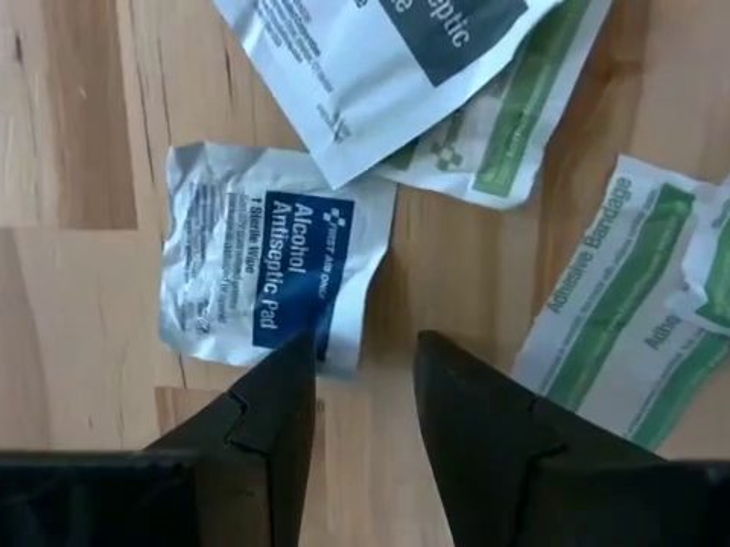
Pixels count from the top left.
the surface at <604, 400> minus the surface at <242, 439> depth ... 42 mm
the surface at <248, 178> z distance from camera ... 101 mm
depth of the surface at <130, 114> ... 102 mm
